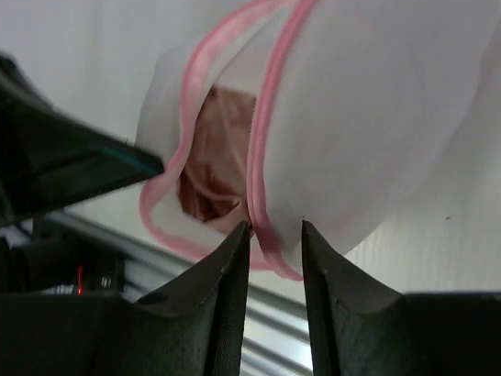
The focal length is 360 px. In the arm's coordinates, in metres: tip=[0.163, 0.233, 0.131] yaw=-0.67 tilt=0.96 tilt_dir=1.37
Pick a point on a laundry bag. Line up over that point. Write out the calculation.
Laundry bag: at (316, 106)
Going straight down, the gripper lands at: (274, 228)
Offset right in the picture: about 0.017 m
Offset up in the picture: about 0.049 m
Picture right, in the arm's axes = (cos(yaw), sin(yaw)) = (cos(-0.67), sin(-0.67)) = (0.784, -0.621)
Picture up, in the arm's axes = (-sin(yaw), cos(yaw)) = (0.621, 0.784)
Move = offset right * picture right + offset up * picture up = 0.017 * (0.784, -0.621) + 0.049 * (0.621, 0.784) = (0.044, 0.028) m
New position = tip + move = (0.163, 0.233) + (0.044, 0.028) = (0.207, 0.261) m
Distance to move = sqrt(0.044^2 + 0.028^2) = 0.052 m
Lined up to begin with (within 0.02 m)? 0.052 >= 0.02, so no
